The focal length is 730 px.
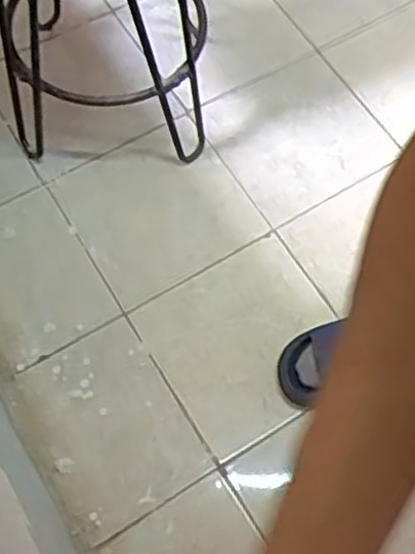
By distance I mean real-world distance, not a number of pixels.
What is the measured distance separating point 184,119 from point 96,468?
65.3 centimetres

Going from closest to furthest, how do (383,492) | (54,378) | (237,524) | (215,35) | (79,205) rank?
(383,492)
(237,524)
(54,378)
(79,205)
(215,35)

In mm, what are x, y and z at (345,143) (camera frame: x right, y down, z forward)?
(251, -242, 1308)

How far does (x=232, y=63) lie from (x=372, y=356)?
1237mm

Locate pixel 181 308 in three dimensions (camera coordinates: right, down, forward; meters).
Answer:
(-0.042, 0.053, 1.251)

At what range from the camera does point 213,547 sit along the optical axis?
42.94 inches

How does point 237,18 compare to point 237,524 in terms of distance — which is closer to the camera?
point 237,524

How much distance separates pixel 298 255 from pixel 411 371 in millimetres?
945

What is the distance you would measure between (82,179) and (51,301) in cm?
23.0

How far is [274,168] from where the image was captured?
1320 mm

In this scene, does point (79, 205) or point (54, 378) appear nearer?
point (54, 378)

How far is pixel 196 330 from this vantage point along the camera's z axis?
123.1cm

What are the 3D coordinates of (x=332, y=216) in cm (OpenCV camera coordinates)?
(21.9, -10.5, 126.5)

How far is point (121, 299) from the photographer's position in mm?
1274

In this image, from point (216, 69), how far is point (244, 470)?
0.773 metres

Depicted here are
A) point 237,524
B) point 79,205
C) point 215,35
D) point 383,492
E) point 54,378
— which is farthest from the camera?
point 215,35

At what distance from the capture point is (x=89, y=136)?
4.581 feet

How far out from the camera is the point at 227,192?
4.368 ft

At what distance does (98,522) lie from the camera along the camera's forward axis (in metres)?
1.109

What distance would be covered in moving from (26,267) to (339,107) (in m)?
0.642

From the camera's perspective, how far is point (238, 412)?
3.846 ft

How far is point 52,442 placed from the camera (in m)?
1.175

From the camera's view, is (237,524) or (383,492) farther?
(237,524)
